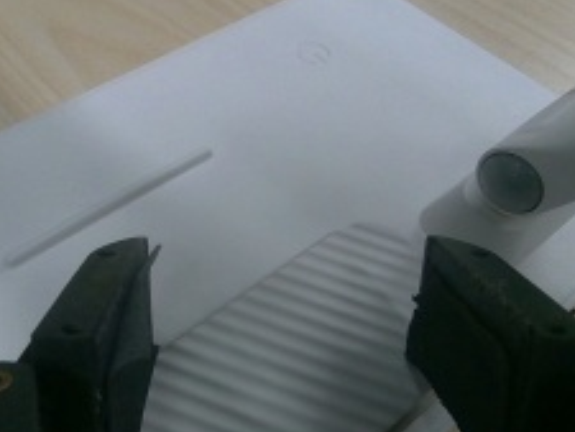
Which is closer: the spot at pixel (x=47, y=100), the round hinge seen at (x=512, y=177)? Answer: the round hinge seen at (x=512, y=177)
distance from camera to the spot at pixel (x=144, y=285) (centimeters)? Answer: 8.9 centimeters
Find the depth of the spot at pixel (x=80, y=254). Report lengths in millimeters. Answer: 122 millimeters
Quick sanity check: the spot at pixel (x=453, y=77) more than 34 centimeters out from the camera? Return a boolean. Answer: false
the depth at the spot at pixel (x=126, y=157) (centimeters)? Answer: 14.1 centimeters
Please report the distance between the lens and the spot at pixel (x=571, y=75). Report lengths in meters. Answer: 0.203 meters
